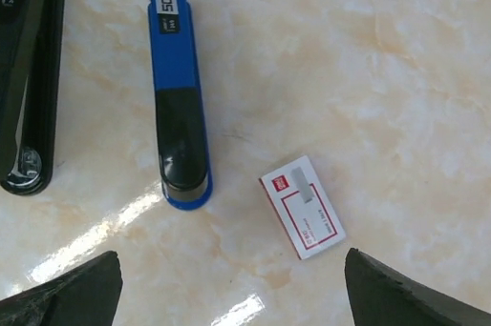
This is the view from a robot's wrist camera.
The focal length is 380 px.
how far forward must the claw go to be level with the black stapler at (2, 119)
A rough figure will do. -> Something like 91 millimetres.
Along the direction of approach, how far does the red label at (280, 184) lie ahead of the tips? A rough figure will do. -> Approx. 109 millimetres.
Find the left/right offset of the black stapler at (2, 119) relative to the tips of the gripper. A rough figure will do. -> 130 millimetres left, approximately.
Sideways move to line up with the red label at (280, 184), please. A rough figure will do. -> It comes to 31 millimetres right.
